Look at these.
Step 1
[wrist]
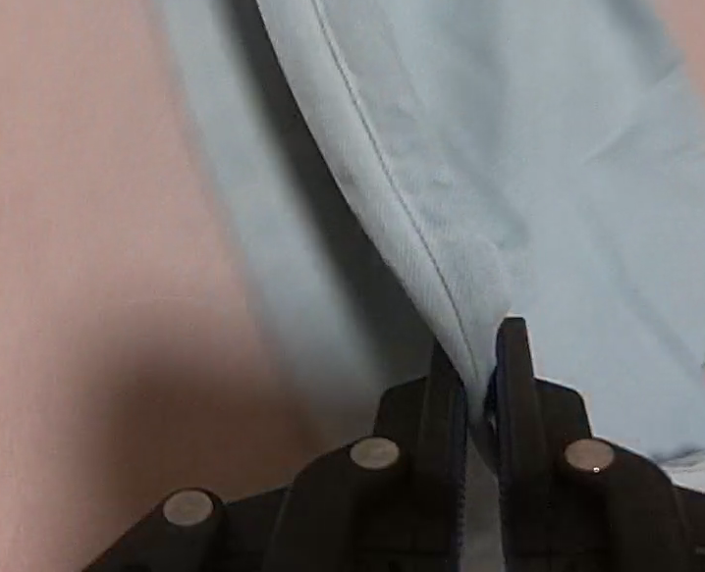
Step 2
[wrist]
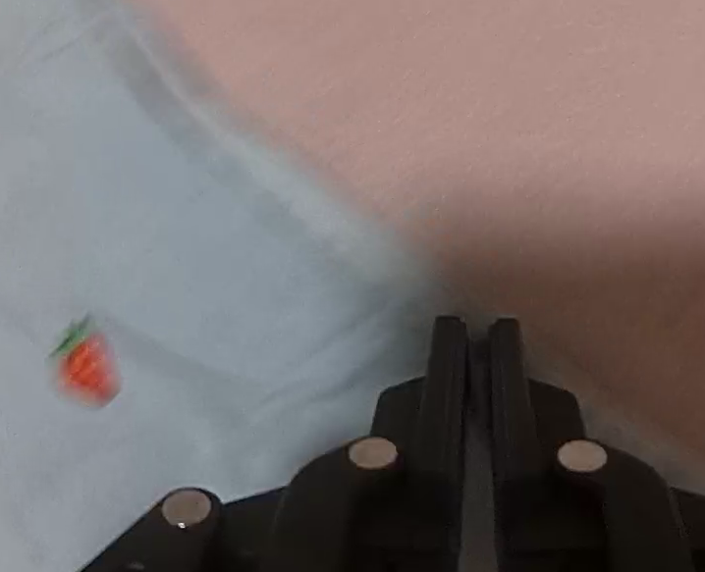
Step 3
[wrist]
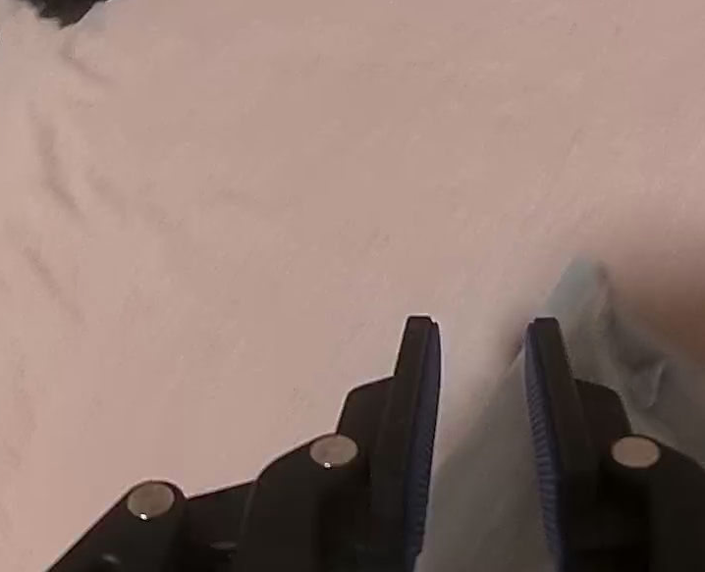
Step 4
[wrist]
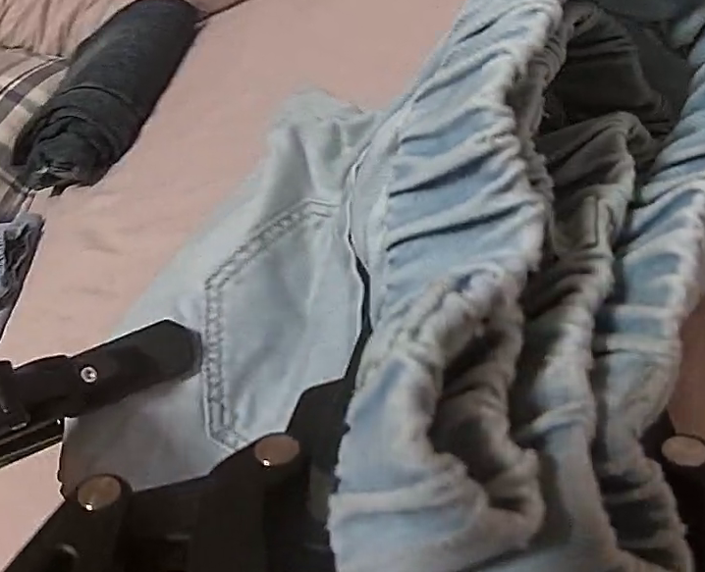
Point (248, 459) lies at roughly 8.8 cm from the camera.
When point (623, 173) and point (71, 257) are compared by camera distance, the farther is point (71, 257).
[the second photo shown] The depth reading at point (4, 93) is 14.6 cm.
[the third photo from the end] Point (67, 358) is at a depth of 12.6 cm.
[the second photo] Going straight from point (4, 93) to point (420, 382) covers 13.7 cm.
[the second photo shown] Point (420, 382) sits 10.0 cm from the camera.
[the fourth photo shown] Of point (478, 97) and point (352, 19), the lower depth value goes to point (478, 97).
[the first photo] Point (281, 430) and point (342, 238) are 4.5 cm apart.
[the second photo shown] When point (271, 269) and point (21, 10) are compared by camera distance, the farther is point (21, 10).
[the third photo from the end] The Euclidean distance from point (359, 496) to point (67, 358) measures 8.3 cm.
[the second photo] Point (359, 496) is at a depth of 7.5 cm.
